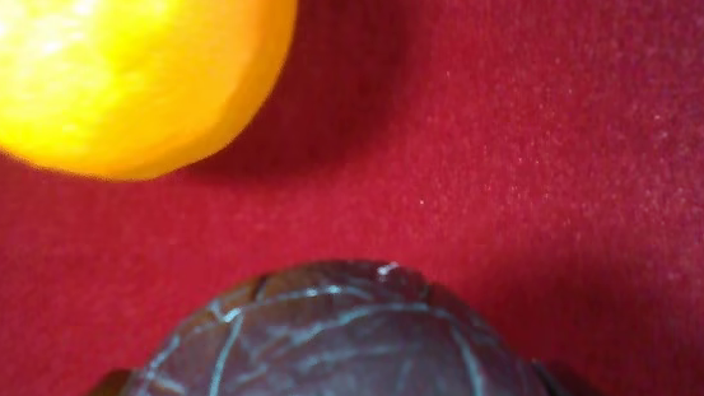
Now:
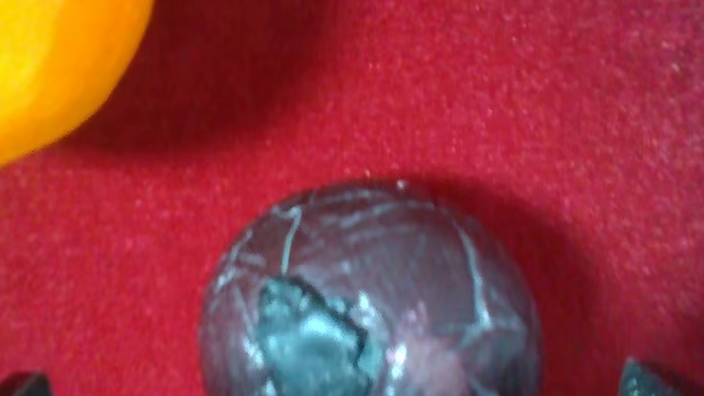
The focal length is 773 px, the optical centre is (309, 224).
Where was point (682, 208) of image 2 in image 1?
[669, 246]
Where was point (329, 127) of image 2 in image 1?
[393, 165]
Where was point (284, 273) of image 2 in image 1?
moved
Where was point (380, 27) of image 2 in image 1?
[438, 90]
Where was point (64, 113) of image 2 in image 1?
[226, 132]
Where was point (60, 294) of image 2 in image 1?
[169, 285]
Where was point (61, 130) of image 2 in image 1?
[218, 145]
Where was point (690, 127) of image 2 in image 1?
[676, 182]
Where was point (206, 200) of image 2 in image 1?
[293, 216]
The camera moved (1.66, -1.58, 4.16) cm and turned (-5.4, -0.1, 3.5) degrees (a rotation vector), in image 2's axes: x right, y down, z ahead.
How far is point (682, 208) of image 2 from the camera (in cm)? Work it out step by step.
In image 1: (669, 246)
Lens distortion: small
Corrected for the turn = (669, 246) rotated by (5.4, 0.1, -3.5) degrees = (670, 151)
Shift in y = 151 - 208 = -57 px
Pixels from centre = 151 - 224 = -73 px
Depth = (focal length × move down - pixels from centre × move ahead) / shift = (773 × (-1.58) - (-73) × 4.16) / (-57) = (-1221.34 - (-303.68)) / (-57) = -917.66 / (-57) = 16.1 cm
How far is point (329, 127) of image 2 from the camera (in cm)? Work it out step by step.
In image 1: (393, 165)
Lens distortion: small
Corrected for the turn = (393, 165) rotated by (5.4, 0.1, -3.5) degrees = (389, 86)
Shift in x = 389 - 329 = 60 px
Pixels from centre = 389 - 309 = 80 px
Depth = (focal length × move right - pixels from centre × move ahead) / shift = (773 × 1.66 - 80 × 4.16) / 60 = (1283.18 - 332.8) / 60 = 950.38 / 60 = 15.8 cm
